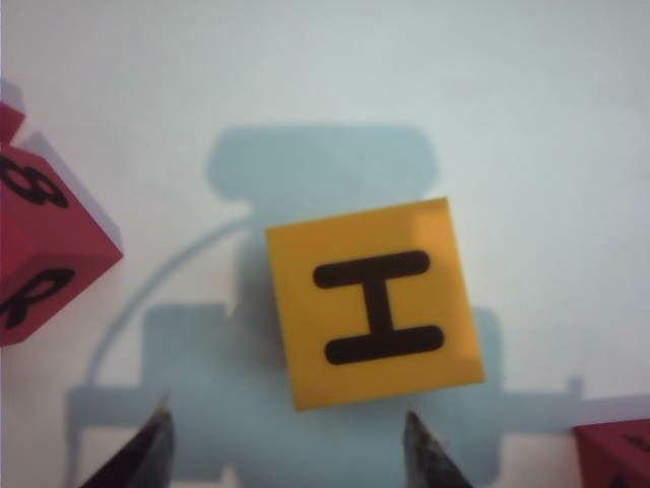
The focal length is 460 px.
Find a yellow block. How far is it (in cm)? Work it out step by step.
Location: (376, 299)
Edges: (281, 320), (464, 289)
Span in the image = √((464 - 281)² + (320 - 289)²) = 186 px
Actual span ≈ 4.9 cm
Depth = focal length × actual span / span in the image = 460 × 4.9 / 186 = 12.1 cm
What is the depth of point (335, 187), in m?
0.17
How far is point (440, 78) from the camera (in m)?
0.17
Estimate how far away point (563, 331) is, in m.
0.17
